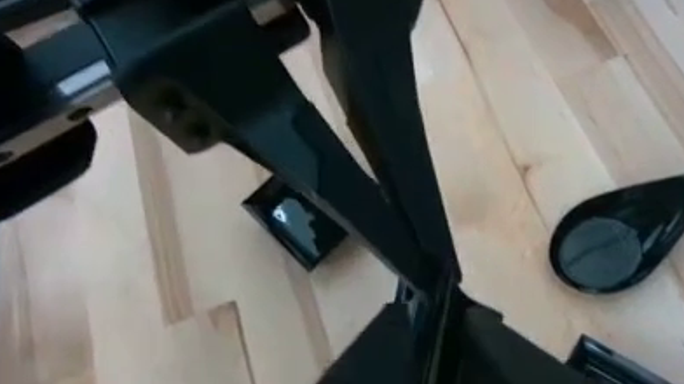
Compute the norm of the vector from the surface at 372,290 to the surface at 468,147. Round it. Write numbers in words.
Ten centimetres.

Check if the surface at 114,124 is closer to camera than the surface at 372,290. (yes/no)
No.

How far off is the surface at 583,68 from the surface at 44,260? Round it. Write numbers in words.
Thirty-five centimetres.

